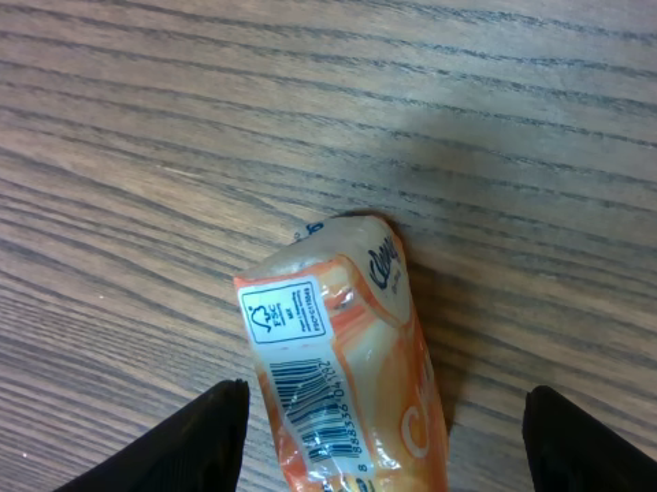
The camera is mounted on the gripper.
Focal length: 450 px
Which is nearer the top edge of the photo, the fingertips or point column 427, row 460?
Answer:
The fingertips.
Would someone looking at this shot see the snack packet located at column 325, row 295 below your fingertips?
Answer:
No.
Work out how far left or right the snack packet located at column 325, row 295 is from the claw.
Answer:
Left 1.1 cm.
